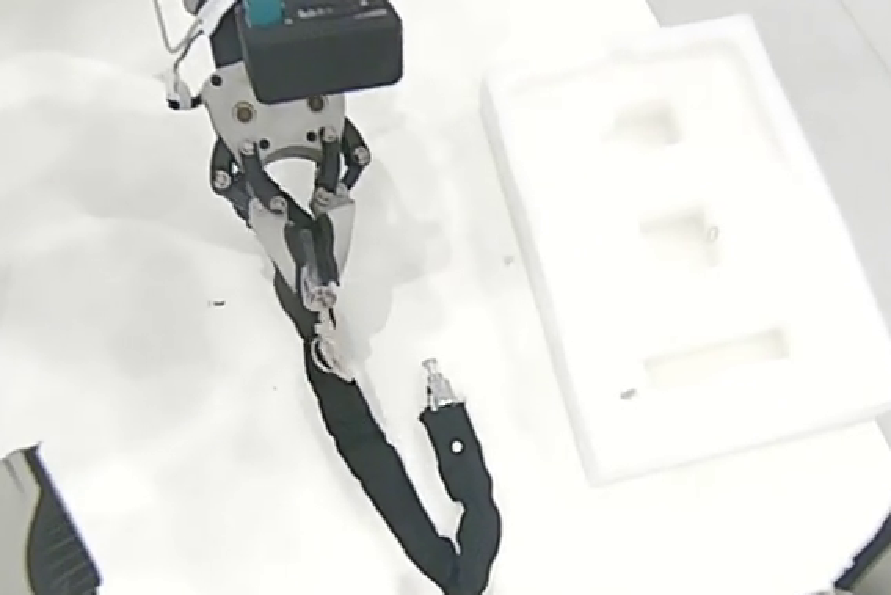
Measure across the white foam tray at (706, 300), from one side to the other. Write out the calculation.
Real span ≈ 22.1 cm
Edges: (533, 286), (834, 200)
Apparent span = sqrt((834 - 533)^2 + (286 - 200)^2) = 313 px
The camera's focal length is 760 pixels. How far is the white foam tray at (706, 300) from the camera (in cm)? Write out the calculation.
Depth = focal length * real span / apparent span = 760 * 22.1 / 313 = 53.7 cm
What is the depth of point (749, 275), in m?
0.498
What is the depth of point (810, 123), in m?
1.266
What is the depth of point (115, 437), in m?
0.511
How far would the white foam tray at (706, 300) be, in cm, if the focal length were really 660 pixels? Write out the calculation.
Depth = focal length * real span / apparent span = 660 * 22.1 / 313 = 46.6 cm
